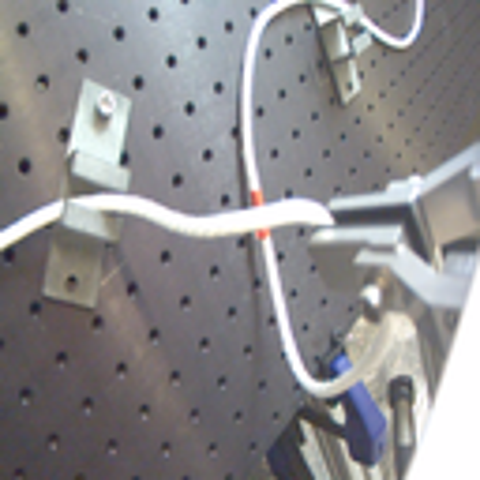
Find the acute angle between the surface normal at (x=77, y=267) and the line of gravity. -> About 2 deg
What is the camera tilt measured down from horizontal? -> About 54 deg
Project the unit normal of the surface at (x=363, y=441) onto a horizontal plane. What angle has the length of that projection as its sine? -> About 84 deg
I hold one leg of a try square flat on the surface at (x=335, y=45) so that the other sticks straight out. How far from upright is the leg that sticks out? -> About 2 deg
